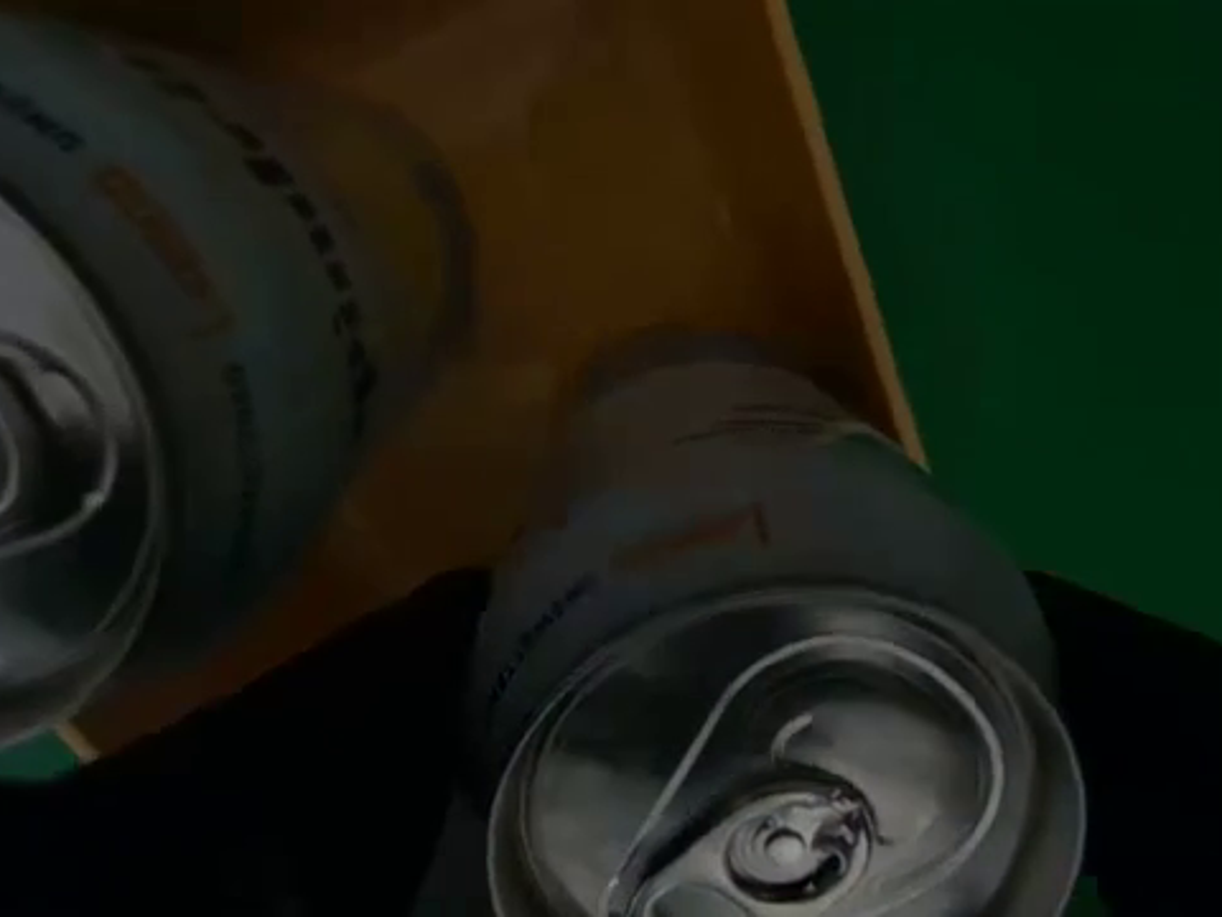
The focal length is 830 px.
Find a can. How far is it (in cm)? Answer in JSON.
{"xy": [770, 737], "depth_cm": 7.3}
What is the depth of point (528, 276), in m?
0.170
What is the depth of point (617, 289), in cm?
17.2
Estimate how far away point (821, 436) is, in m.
0.090
